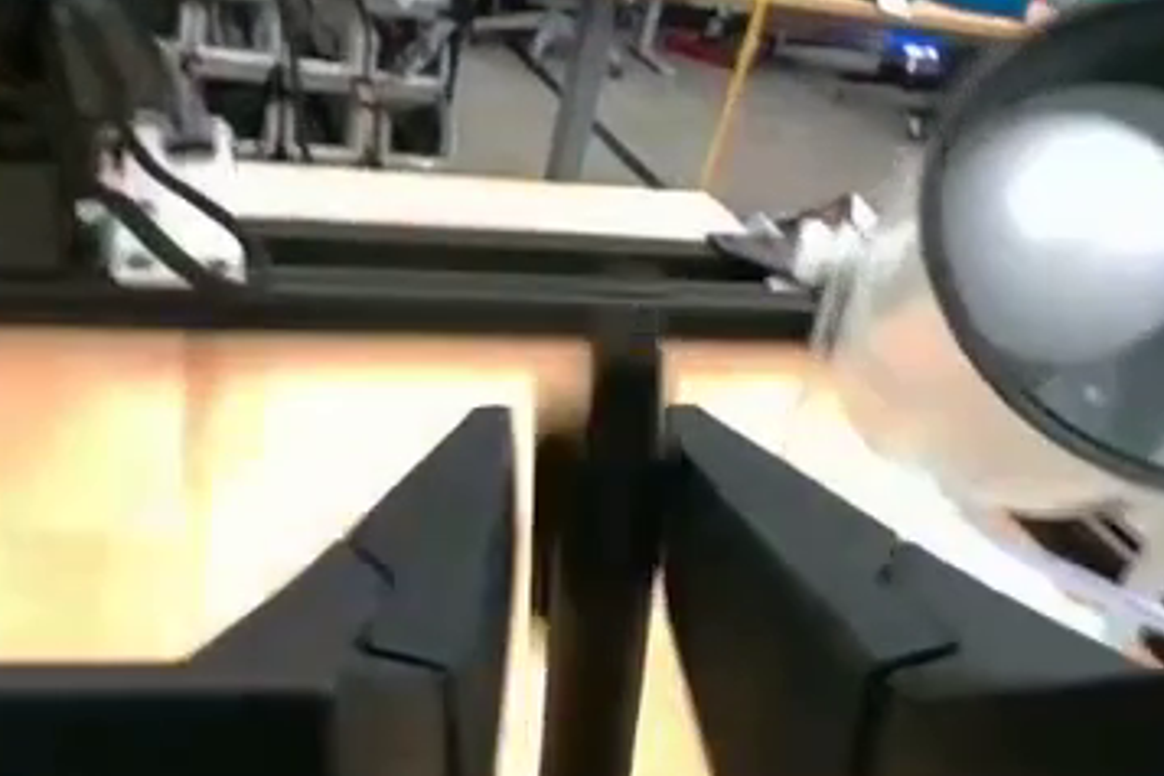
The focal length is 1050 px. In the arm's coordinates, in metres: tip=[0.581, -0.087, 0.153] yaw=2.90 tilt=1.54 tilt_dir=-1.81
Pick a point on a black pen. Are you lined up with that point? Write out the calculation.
Black pen: at (595, 591)
Going straight down, the gripper lands: below the image
Offset right in the image ≈ 0.001 m
Offset up in the image ≈ -0.017 m (measured parallel to the ground, though from here the point appears above the landing spot)
Image right, in the arm's axes = (cos(yaw), sin(yaw)) = (cos(2.90), sin(2.90)) = (-0.971, 0.239)
Image up, in the arm's axes = (-sin(yaw), cos(yaw)) = (-0.239, -0.971)
Move = offset right · image right + offset up · image up = 0.001 · (-0.971, 0.239) + (-0.017) · (-0.239, -0.971) = (0.003, 0.017) m
Target = tip + move = (0.581, -0.087) + (0.003, 0.017) = (0.584, -0.070) m
Length of the move = √(0.003² + 0.017²) = 0.017 m
Lined up (within 0.02 m)? 0.017 < 0.02, so yes
